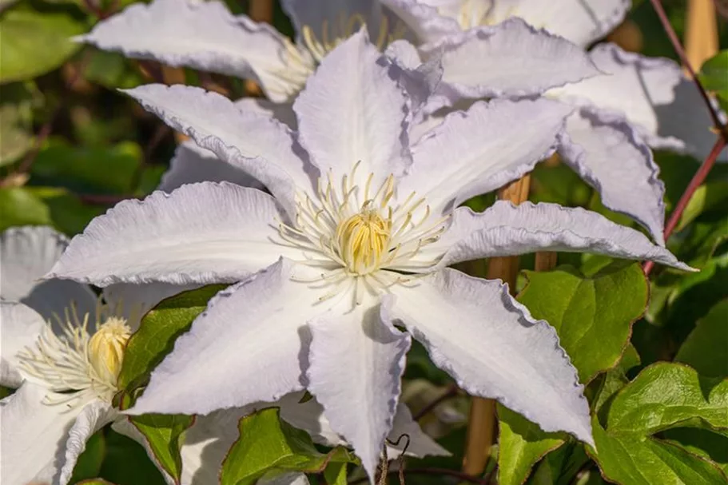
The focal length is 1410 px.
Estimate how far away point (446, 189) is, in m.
0.366
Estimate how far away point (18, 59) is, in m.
0.503
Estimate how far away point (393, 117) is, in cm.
37.1
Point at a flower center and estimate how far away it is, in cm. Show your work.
Location: (362, 233)
Opposite edges: (279, 228), (437, 238)
Span in the image = √((437 - 279)² + (238 - 228)²) = 158 px
True span ≈ 4.0 cm
Distance = focal length × true span / span in the image = 1410 × 4.0 / 158 = 35.7 cm
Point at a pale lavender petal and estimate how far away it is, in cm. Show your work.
Location: (179, 237)
Opposite edges: (52, 268), (277, 223)
Span in the image = √((277 - 52)² + (268 - 223)²) = 229 px
True span ≈ 5.5 cm
Distance = focal length × true span / span in the image = 1410 × 5.5 / 229 = 33.9 cm
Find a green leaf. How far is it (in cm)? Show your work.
Location: (590, 311)
Opposite edges: (521, 292), (631, 323)
Span in the image = √((631 - 521)² + (323 - 292)²) = 114 px
True span ≈ 2.9 cm
Distance = focal length × true span / span in the image = 1410 × 2.9 / 114 = 35.9 cm
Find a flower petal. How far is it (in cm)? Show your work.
Location: (543, 234)
Opposite edges: (450, 229), (690, 268)
Span in the image = √((690 - 450)² + (268 - 229)²) = 243 px
True span ≈ 5.9 cm
Distance = focal length × true span / span in the image = 1410 × 5.9 / 243 = 34.2 cm
